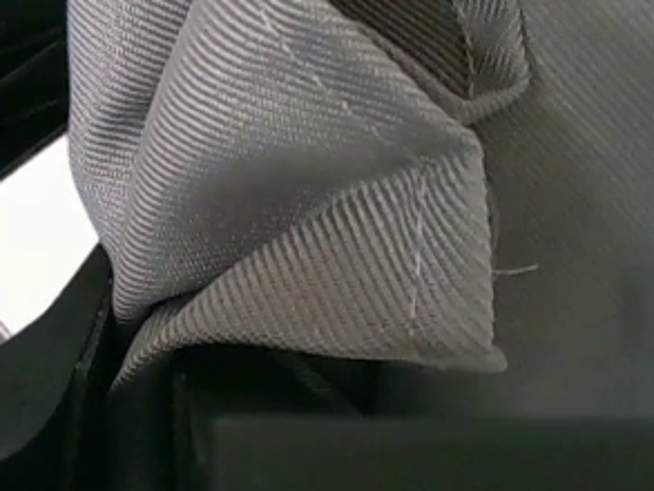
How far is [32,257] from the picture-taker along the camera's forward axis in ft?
0.98

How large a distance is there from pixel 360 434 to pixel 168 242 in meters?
0.08

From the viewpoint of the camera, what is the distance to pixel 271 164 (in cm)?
11.1

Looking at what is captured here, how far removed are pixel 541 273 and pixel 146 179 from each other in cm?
9.9

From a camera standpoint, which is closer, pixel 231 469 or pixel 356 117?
pixel 231 469

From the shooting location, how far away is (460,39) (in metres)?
0.17

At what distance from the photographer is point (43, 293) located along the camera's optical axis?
30.4 cm

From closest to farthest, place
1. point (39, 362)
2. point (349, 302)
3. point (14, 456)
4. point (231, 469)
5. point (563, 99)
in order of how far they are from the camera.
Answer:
point (231, 469) < point (14, 456) < point (39, 362) < point (349, 302) < point (563, 99)

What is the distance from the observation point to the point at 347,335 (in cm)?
10.9

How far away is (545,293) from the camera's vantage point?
18.9cm

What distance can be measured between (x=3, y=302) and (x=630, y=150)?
23.4cm

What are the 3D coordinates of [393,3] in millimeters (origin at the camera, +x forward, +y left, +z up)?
(171, -13, 47)

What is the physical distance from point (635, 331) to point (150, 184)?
115 mm

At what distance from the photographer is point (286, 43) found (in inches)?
4.16

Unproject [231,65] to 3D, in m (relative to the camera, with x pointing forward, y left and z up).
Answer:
(0.108, 0.012, 0.023)

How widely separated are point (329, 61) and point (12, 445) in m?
0.06

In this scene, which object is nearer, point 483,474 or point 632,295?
point 483,474

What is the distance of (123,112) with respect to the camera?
126 mm

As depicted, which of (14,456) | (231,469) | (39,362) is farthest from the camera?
(39,362)

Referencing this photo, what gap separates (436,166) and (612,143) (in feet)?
0.25

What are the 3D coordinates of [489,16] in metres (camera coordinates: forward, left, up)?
(0.170, -0.031, 0.044)

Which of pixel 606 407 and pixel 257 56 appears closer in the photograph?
pixel 257 56

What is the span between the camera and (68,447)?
2.85 inches
